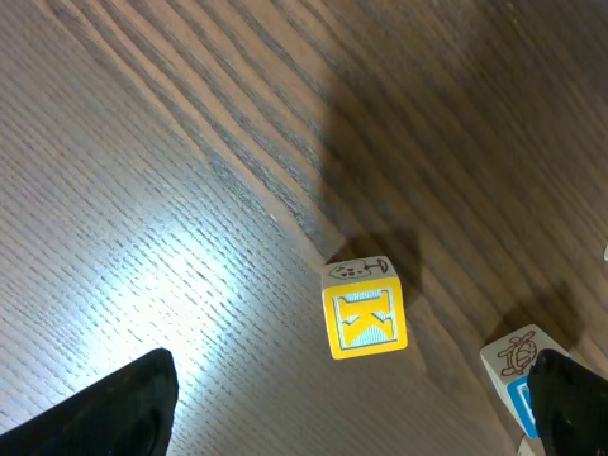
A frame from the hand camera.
(1) From the camera's view, to catch the wooden cube at pixel 362,295 before it topples sideways into the white cube at pixel 508,355, put the support on its left or right side?
Solution: right
(2) Would the white cube at pixel 508,355 have to move rightward in the image to sit directly above or below the wooden cube at pixel 362,295?
Solution: no
